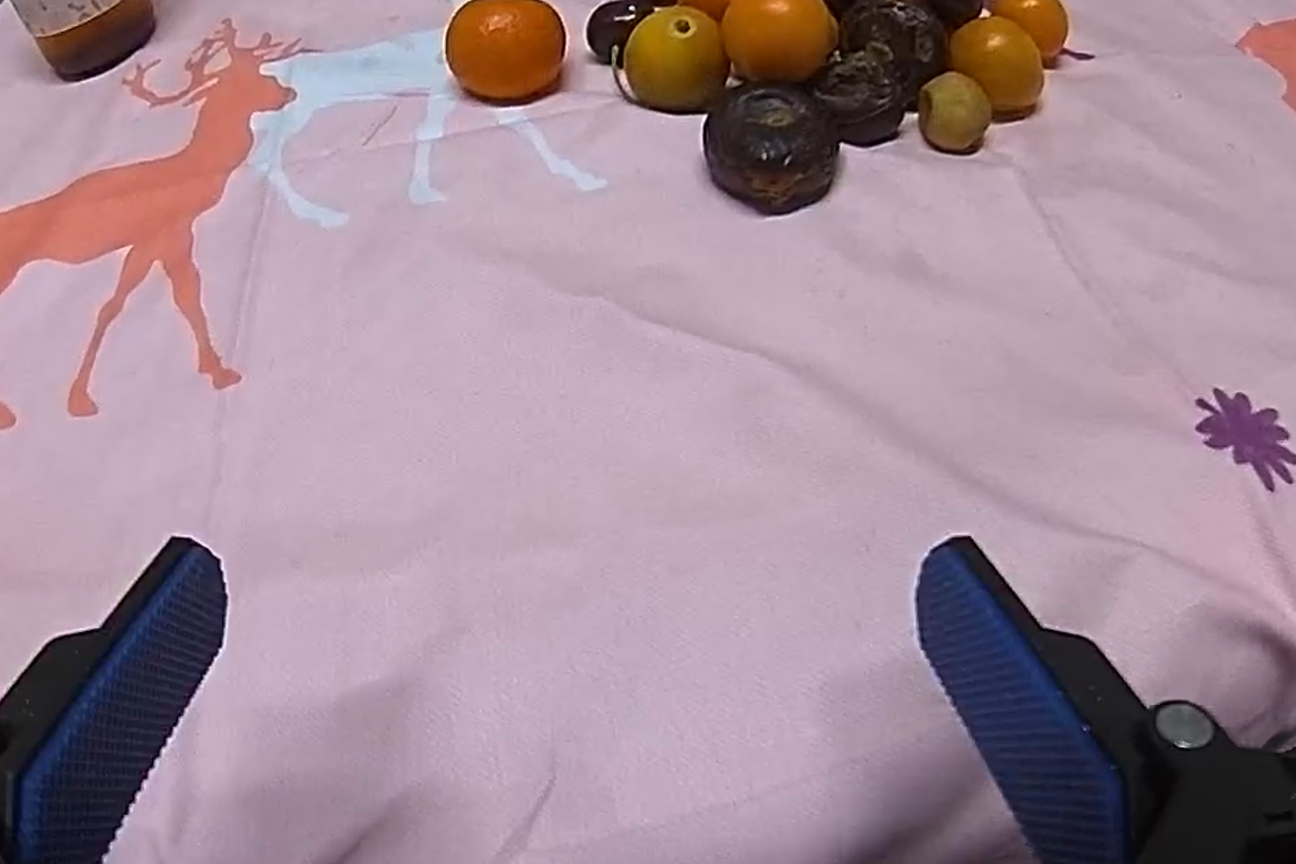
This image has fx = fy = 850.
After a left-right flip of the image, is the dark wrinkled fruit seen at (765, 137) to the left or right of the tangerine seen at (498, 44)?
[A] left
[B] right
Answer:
A
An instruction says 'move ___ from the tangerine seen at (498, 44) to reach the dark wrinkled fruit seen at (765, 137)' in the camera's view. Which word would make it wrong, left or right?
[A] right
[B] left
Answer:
B
